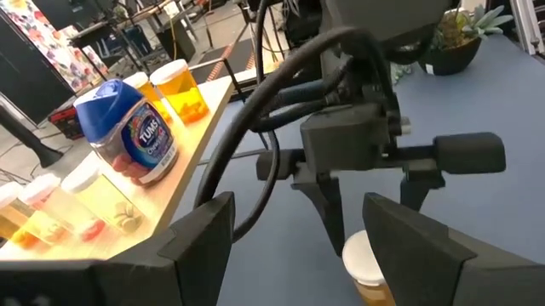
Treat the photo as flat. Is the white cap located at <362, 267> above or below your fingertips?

In the photo, the white cap located at <362, 267> is below the fingertips.

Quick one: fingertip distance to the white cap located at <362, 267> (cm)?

Something like 14.8 cm.

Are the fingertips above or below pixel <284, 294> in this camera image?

The fingertips appear above pixel <284, 294> in the camera image.

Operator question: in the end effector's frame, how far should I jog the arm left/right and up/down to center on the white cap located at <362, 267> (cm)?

Move the gripper 6.1 cm right and 10.6 cm down.

